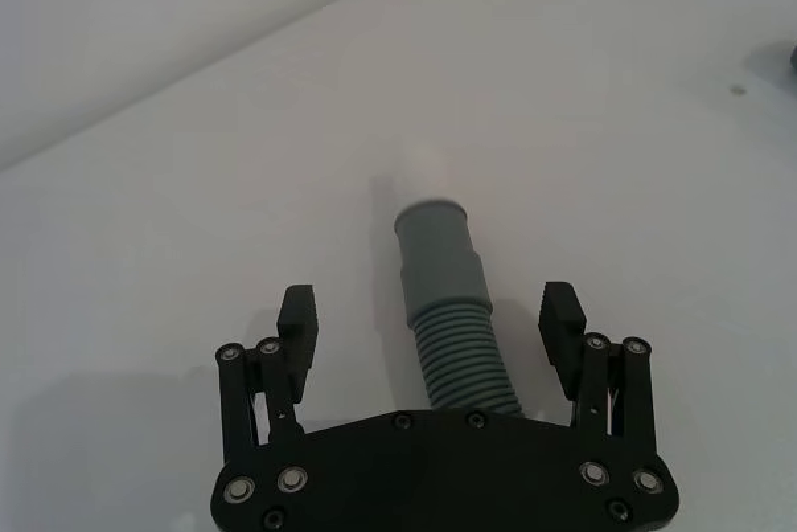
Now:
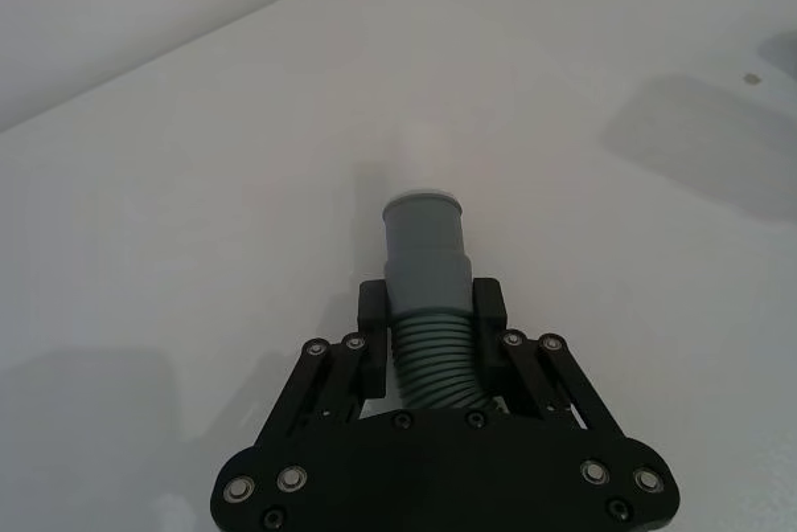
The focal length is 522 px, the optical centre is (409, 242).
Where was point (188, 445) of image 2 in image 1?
[201, 469]
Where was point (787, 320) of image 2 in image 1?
[751, 341]
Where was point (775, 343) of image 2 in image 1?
[739, 362]
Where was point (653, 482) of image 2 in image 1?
on the gripper
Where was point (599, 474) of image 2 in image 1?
on the gripper
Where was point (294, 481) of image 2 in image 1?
on the gripper
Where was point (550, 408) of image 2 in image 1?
on the gripper
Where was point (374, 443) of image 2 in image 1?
on the gripper
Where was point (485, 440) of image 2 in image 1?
on the gripper
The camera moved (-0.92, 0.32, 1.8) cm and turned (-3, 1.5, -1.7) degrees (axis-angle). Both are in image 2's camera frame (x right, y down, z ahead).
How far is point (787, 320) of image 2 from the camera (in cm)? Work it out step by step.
Match in image 1: (751, 341)
Lens distortion: small
Corrected for the turn = (751, 341) rotated by (3, -1.5, 1.7) degrees = (726, 321)
Parallax in x = 726 - 787 = -61 px
Pixels from centre = 726 - 409 = 317 px
Depth = (focal length * move right - pixels from centre * move ahead) / parallax = (522 * (-0.92) - 317 * 1.8) / (-61) = (-480.24 - 570.6) / (-61) = -1050.84 / (-61) = 17.2 cm
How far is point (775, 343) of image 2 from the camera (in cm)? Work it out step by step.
Match in image 1: (739, 362)
Lens distortion: small
Corrected for the turn = (739, 362) rotated by (3, -1.5, 1.7) degrees = (714, 341)
Parallax in x = 714 - 775 = -61 px
Pixels from centre = 714 - 409 = 305 px
Depth = (focal length * move right - pixels from centre * move ahead) / parallax = (522 * (-0.92) - 305 * 1.8) / (-61) = (-480.24 - 549) / (-61) = -1029.24 / (-61) = 16.9 cm
